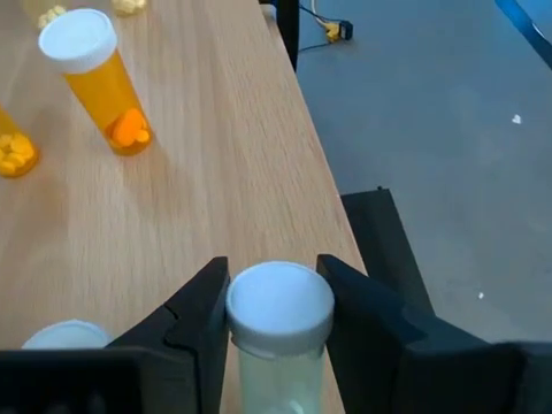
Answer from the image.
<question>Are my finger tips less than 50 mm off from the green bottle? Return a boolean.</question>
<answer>true</answer>
